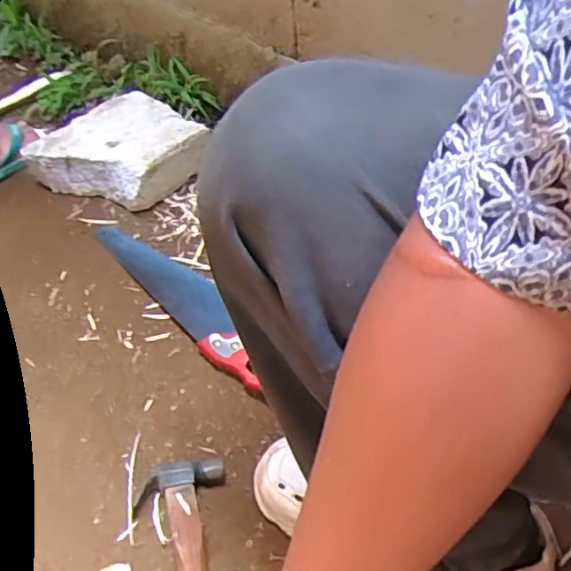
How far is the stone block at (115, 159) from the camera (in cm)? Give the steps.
Endpoints: (53, 192), (185, 118)
Physical span ≈ 24.5 cm
Span in the image = sqrt((185 - 53)^2 + (192 - 118)^2) = 151 px
Focal length ≈ 600 px
Distance from the camera = focal length * physical span / span in the image = 600 * 24.5 / 151 = 97.4 cm
